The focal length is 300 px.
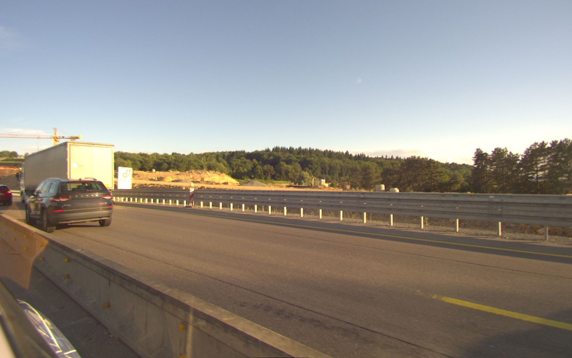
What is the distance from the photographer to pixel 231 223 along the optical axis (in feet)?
35.0

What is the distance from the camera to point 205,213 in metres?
14.6

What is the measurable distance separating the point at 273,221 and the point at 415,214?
497 centimetres

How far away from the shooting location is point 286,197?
1342 centimetres

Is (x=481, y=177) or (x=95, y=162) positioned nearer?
(x=95, y=162)

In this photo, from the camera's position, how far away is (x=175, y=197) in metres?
20.2

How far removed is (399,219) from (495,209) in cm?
764

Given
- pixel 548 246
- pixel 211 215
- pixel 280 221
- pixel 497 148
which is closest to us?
pixel 548 246

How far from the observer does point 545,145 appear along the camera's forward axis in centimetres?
6888

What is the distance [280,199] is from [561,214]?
931cm

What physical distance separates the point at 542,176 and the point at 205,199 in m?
82.1

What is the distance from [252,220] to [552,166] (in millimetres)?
82686

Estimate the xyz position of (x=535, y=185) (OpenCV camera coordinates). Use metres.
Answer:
(57.45, 1.64, 67.16)

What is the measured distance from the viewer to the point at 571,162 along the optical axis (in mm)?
60381

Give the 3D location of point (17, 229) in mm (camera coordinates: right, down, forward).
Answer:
(-5832, 1111, 6565)

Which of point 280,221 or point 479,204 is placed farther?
point 280,221

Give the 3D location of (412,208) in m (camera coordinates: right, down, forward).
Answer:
(4.19, 0.94, 9.49)

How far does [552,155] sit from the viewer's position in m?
65.5

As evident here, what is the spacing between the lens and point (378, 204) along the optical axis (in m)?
10.3

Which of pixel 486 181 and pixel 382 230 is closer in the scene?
pixel 382 230

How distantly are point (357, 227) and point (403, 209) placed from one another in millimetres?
1669

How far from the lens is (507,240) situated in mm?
7162

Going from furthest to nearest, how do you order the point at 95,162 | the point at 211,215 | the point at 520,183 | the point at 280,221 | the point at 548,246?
the point at 520,183 > the point at 95,162 > the point at 211,215 > the point at 280,221 > the point at 548,246
